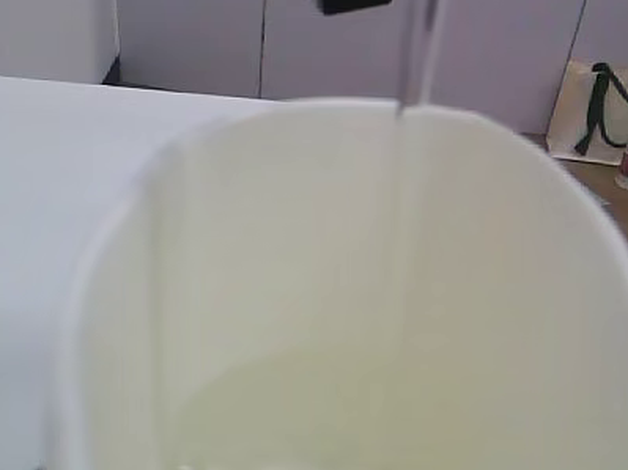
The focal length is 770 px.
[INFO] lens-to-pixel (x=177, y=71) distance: 1.97 metres.
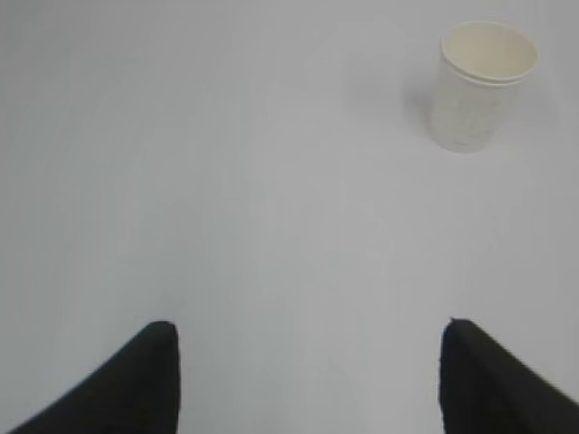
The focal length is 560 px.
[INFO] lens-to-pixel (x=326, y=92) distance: 0.52 metres.
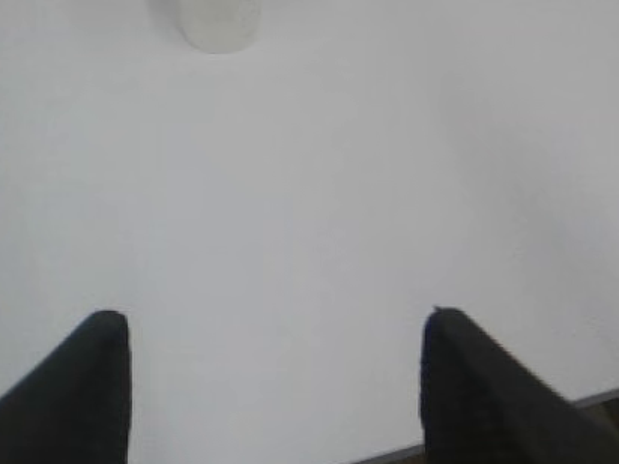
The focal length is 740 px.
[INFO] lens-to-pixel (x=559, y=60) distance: 0.52 metres.
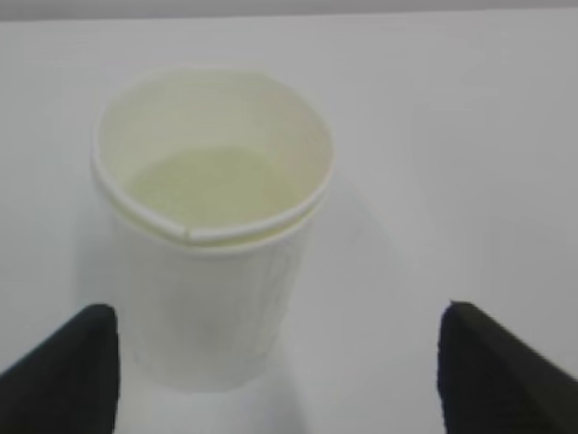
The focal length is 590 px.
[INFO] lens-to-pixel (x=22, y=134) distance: 0.30 metres.
